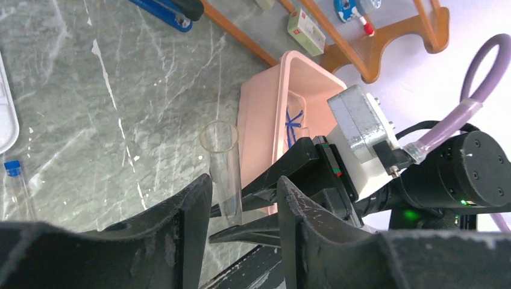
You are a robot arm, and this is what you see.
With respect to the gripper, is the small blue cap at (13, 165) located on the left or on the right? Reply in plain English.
The small blue cap at (13, 165) is positioned to the gripper's left.

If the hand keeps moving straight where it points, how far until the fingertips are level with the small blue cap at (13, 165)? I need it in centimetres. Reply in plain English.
Along the tool axis, the small blue cap at (13, 165) sits beyond the tool tip by 8.4 centimetres.

